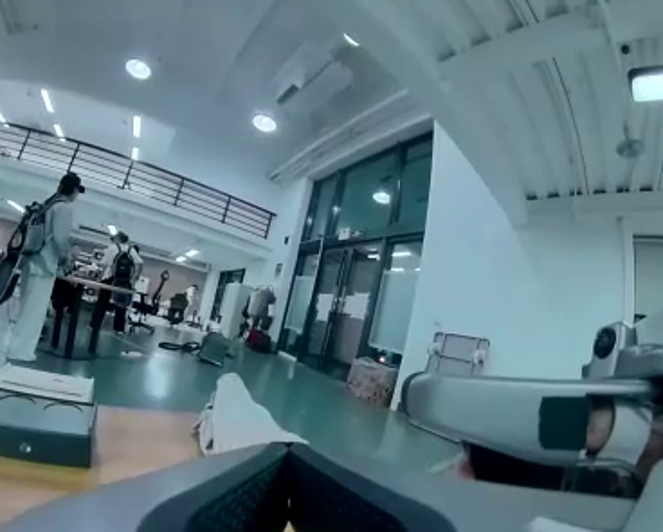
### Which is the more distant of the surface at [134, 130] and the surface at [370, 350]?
The surface at [134, 130].

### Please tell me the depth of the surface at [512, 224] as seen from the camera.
9.4 ft.

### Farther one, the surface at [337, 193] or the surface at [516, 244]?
The surface at [337, 193].

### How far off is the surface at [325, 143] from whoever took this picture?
18.5 ft.

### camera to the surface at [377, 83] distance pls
15.2 ft.

